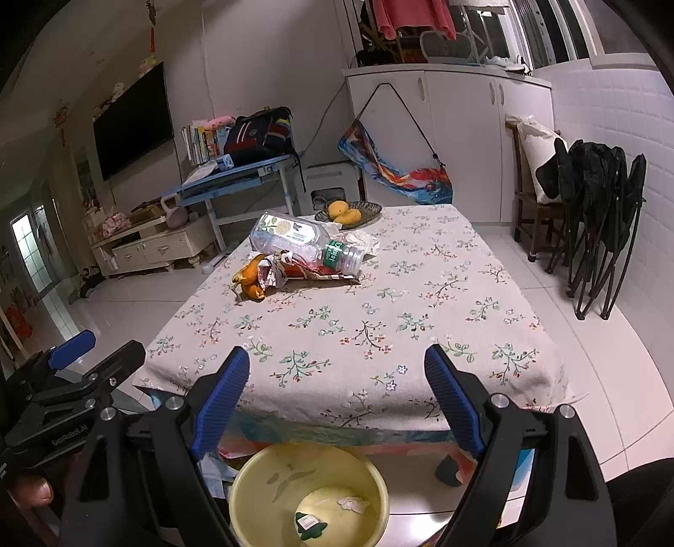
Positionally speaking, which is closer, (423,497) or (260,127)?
(423,497)

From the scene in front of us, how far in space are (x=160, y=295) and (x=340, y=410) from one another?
1658 mm

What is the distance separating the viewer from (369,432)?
0.23 metres

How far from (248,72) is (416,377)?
186.9 centimetres

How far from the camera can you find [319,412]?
0.21 m

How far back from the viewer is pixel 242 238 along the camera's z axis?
1.82 metres

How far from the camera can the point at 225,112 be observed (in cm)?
136.9

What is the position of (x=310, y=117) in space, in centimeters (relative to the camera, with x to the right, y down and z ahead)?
(-16.4, -100.4, 134.2)

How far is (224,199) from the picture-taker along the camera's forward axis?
1.63 meters

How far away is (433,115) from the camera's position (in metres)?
1.04

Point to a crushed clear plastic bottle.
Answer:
(303, 244)

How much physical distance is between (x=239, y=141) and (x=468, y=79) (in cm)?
121.2

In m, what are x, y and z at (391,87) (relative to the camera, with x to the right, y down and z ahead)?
(0.272, -0.966, 0.997)

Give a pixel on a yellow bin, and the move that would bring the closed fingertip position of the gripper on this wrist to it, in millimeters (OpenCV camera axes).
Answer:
[310,495], offset (-59, 425, 291)

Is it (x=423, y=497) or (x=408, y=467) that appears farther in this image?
(x=408, y=467)

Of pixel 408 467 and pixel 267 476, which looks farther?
pixel 408 467

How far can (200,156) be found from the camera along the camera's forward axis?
4.510 ft

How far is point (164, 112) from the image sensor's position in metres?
1.31

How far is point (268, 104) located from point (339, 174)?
2.312 ft

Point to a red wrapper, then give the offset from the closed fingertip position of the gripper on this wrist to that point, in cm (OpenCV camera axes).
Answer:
(314, 272), offset (-3.1, -5.1, 21.8)
